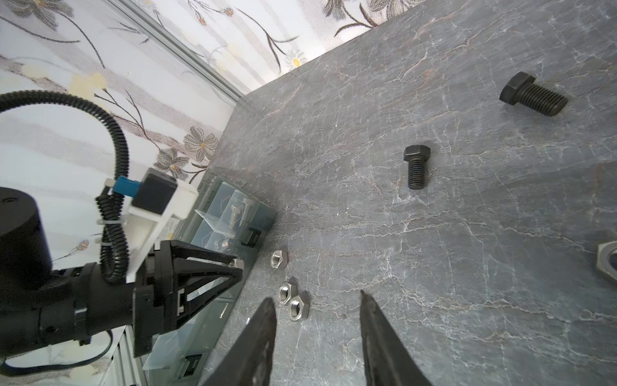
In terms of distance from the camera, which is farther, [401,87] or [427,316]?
[401,87]

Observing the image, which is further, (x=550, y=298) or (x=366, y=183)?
(x=366, y=183)

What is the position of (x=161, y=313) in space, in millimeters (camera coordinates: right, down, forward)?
(-145, 112, 203)

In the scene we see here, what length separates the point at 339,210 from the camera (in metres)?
0.284

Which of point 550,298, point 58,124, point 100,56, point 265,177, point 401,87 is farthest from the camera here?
point 100,56

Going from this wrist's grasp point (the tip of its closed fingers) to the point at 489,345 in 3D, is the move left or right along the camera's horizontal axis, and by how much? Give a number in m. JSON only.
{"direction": "right", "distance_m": 0.122}

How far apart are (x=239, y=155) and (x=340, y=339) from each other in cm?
46.9

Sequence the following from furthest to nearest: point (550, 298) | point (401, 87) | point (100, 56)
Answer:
point (100, 56) > point (401, 87) > point (550, 298)

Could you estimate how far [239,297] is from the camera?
0.344m

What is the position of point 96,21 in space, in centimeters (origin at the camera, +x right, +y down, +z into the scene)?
(-55.3, -38.3, 54.6)

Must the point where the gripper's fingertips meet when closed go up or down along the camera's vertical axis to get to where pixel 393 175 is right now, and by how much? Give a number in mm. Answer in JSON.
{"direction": "up", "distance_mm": 61}

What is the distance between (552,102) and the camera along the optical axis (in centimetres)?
17.2

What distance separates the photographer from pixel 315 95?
1.440 feet

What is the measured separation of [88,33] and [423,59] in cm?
77.4

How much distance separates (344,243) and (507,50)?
10.14 inches

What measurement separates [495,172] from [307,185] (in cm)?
23.0

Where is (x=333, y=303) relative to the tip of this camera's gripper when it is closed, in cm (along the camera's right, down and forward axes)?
(1.9, 7.1, 14.5)

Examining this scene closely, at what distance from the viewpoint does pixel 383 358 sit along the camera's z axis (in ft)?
0.208

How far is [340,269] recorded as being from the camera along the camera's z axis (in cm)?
25.0

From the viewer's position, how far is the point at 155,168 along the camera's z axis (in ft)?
2.118

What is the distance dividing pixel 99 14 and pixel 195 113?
0.943 ft

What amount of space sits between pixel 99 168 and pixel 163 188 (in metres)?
0.563

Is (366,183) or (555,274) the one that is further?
(366,183)

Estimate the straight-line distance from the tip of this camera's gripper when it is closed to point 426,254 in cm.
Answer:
14.6

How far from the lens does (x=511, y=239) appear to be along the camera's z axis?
166mm

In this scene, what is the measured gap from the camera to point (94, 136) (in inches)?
21.88

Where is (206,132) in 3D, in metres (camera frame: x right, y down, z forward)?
(-0.372, -0.167, 0.739)
